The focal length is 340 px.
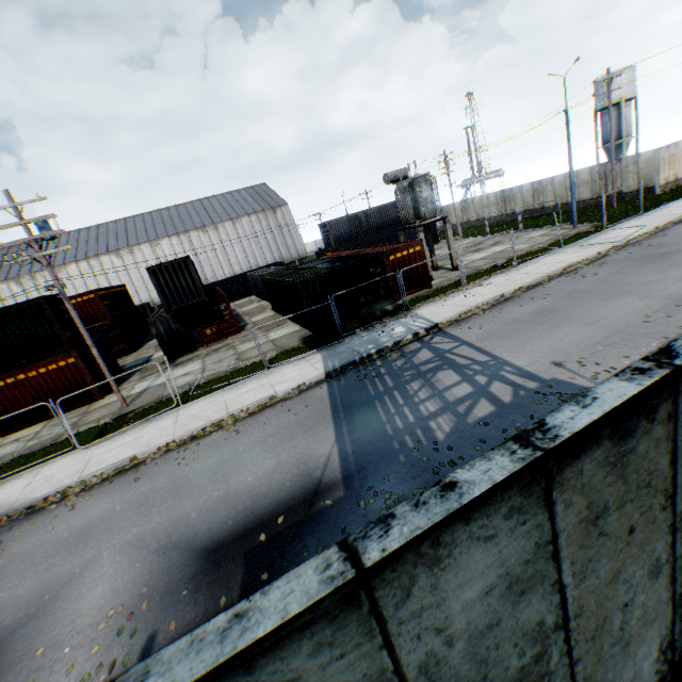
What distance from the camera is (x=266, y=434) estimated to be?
10422 mm

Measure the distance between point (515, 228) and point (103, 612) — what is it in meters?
38.1

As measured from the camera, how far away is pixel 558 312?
1253 centimetres

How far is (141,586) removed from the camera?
6.45 m

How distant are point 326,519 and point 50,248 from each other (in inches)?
2659

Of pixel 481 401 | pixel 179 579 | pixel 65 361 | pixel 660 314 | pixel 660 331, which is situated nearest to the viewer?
pixel 179 579

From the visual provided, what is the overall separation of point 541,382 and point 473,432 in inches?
103

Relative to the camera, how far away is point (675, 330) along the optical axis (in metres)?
9.25

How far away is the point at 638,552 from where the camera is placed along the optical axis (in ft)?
8.41

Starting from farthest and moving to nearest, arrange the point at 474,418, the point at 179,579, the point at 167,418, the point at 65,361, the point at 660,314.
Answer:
the point at 65,361 → the point at 167,418 → the point at 660,314 → the point at 474,418 → the point at 179,579

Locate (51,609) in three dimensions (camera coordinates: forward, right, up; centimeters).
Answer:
(657, -557, -516)

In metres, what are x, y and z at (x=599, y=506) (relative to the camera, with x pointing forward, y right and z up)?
(2.24, 1.70, -1.09)

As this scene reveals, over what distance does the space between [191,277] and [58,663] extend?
19005mm

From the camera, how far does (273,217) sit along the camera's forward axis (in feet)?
192

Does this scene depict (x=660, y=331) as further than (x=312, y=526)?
Yes

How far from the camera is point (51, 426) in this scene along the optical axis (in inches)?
661

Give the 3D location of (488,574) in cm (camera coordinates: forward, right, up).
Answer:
(194, 84, -133)

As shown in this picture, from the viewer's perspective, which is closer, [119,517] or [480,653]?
[480,653]

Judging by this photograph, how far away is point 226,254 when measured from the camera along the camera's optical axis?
56.1 metres

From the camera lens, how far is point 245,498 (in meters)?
7.95

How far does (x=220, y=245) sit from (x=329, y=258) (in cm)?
3585

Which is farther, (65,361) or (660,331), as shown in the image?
(65,361)

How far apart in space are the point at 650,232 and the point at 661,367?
23075 mm
